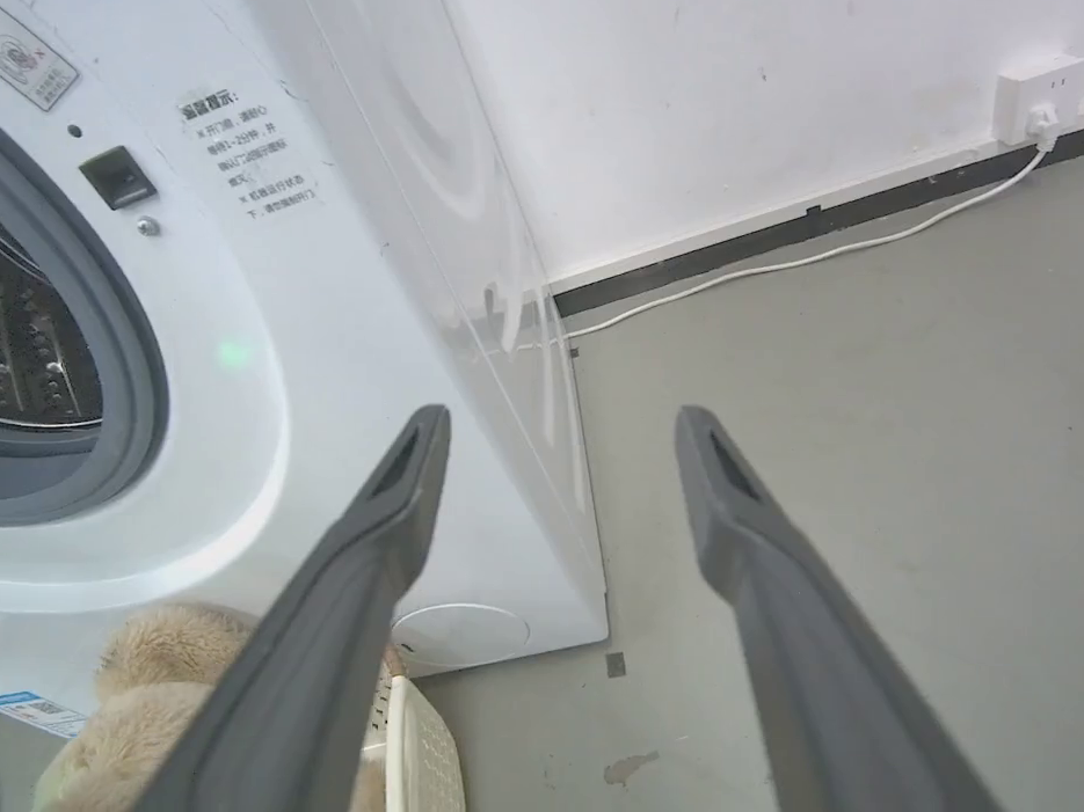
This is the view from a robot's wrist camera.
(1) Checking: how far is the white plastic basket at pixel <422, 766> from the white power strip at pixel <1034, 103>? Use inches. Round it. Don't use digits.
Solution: Thirty-nine inches
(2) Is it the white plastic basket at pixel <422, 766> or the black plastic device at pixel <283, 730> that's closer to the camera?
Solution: The black plastic device
